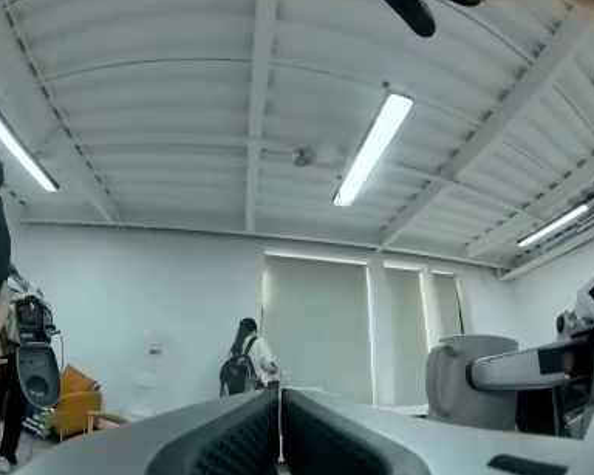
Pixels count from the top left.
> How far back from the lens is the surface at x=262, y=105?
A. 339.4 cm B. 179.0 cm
B
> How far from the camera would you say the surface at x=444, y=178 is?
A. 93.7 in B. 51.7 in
A
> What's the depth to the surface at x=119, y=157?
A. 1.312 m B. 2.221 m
B
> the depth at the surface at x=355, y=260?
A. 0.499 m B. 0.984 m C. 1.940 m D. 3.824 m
D
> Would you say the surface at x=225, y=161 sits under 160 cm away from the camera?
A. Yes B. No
B
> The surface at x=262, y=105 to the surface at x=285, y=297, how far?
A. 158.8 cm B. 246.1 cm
B
